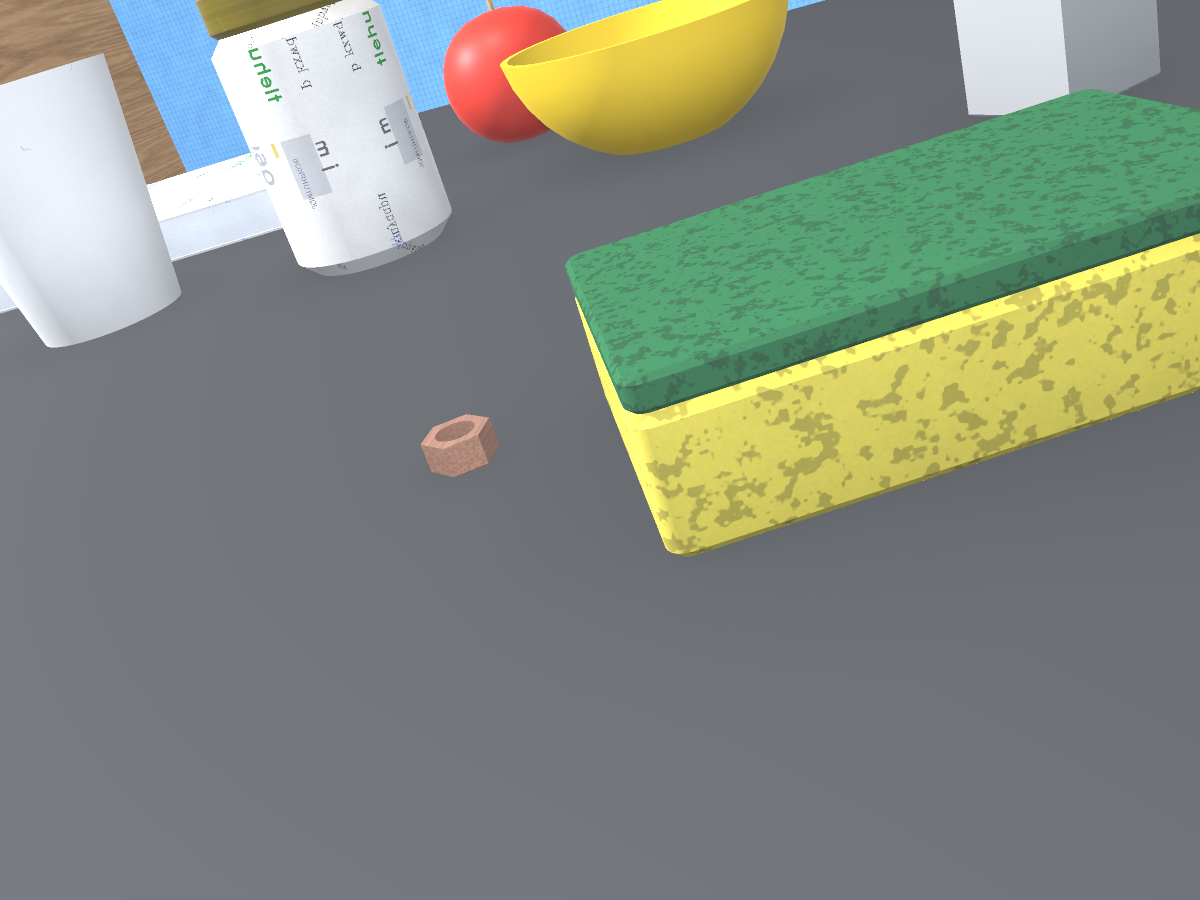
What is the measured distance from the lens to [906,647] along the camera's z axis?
13.6 cm

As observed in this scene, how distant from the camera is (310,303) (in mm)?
375

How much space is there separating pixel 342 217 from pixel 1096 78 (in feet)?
0.797

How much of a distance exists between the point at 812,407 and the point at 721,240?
5.1cm

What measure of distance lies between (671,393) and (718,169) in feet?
0.796

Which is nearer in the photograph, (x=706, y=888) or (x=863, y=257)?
(x=706, y=888)

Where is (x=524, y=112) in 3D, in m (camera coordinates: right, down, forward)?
(-0.035, -0.158, 0.510)

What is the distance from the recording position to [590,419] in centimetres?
22.4

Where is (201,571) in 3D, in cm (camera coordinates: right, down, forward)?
(-7.8, 2.4, 21.3)

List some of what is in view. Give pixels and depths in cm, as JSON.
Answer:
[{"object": "sponge", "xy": [902, 315], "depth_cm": 15.4}, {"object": "nut", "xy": [460, 445], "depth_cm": 21.5}]

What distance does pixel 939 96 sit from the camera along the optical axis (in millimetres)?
380

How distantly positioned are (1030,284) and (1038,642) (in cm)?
5.3

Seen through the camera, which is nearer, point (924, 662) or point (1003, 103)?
point (924, 662)

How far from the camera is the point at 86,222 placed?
404 mm

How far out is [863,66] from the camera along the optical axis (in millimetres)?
463

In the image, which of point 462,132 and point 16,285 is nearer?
point 16,285

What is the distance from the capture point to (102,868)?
5.61 inches

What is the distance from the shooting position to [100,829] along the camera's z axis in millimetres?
150
